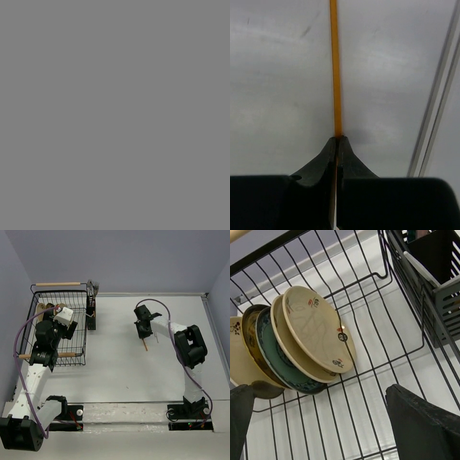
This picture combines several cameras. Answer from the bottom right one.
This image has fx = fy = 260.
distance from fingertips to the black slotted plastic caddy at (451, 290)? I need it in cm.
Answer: 16.7 centimetres
